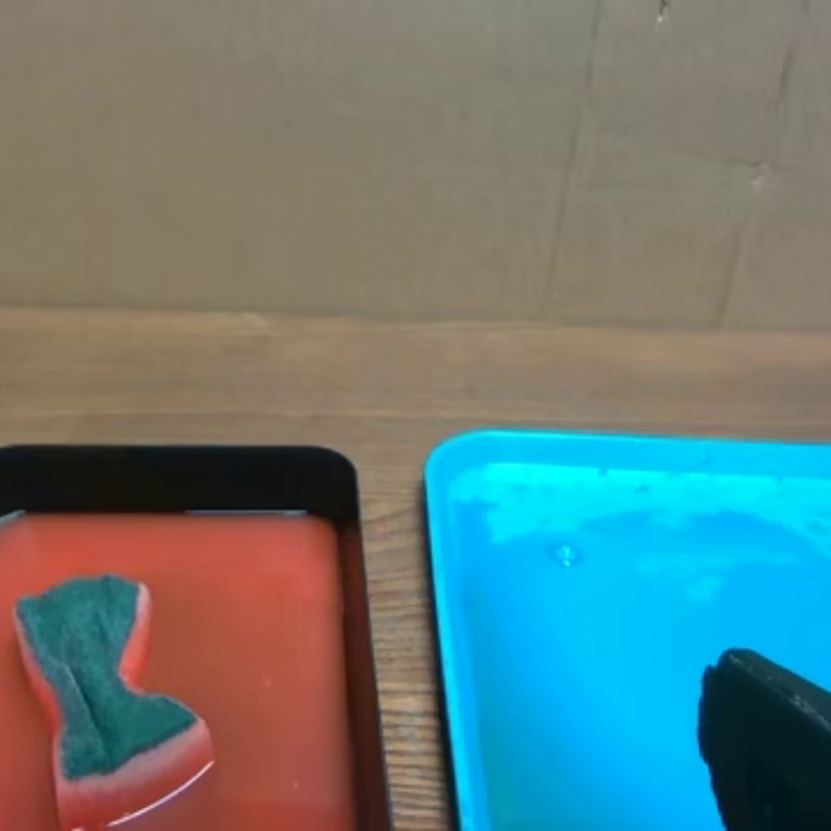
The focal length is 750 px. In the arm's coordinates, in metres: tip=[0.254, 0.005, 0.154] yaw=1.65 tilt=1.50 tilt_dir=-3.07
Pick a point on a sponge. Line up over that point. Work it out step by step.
Sponge: pixel (132, 739)
Where the gripper would land: below the picture
Offset right in the picture ≈ -0.061 m
Offset up in the picture ≈ 0.090 m
Picture right, in the arm's axes = (cos(yaw), sin(yaw)) = (cos(1.65), sin(1.65)) = (-0.079, 0.997)
Picture up, in the arm's axes = (-sin(yaw), cos(yaw)) = (-0.997, -0.079)
Move = offset right · picture right + offset up · picture up = -0.061 · (-0.079, 0.997) + 0.090 · (-0.997, -0.079) = (-0.085, -0.068) m
Goal = tip + move = (0.254, 0.005) + (-0.085, -0.068) = (0.169, -0.063) m
Distance to move = √((-0.085)² + (-0.068)²) = 0.109 m
Lined up before moving (within 0.02 m)? 0.109 ≥ 0.02, so no
